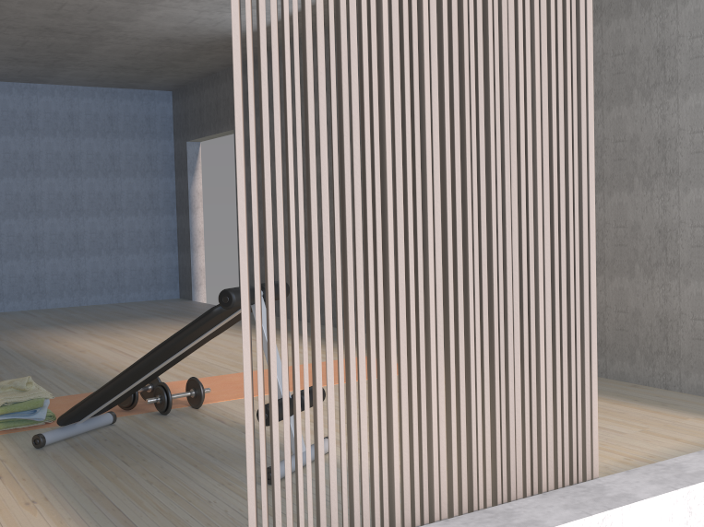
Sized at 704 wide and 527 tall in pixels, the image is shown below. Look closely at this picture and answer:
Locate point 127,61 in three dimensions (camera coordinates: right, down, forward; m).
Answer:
(-2.41, -2.17, 8.66)

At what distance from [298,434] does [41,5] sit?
18.5ft

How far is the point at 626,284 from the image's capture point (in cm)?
485

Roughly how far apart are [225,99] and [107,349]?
12.6ft

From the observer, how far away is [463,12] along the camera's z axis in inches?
80.6

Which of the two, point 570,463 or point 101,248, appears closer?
point 570,463

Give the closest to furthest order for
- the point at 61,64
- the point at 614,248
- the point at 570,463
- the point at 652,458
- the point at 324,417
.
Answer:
the point at 570,463 < the point at 652,458 < the point at 324,417 < the point at 614,248 < the point at 61,64

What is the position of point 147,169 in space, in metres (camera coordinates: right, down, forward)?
(-2.69, -1.23, 10.60)

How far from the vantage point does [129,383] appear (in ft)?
11.9

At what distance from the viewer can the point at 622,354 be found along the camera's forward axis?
4.91 m

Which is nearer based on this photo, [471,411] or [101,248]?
[471,411]

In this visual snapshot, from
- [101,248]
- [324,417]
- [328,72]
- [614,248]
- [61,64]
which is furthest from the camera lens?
[101,248]

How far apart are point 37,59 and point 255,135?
24.8 feet

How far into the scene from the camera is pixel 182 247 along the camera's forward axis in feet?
35.2

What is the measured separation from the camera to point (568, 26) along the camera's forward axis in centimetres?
225

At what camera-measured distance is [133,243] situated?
10.5 meters

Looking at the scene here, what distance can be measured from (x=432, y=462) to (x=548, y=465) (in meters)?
0.41

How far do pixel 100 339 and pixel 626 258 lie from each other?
454 cm

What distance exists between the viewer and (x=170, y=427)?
13.2ft

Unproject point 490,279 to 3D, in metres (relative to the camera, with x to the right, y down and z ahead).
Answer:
(0.36, 0.04, 2.16)

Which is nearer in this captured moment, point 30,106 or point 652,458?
point 652,458

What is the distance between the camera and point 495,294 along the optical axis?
7.00 feet

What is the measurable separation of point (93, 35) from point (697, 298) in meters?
5.64
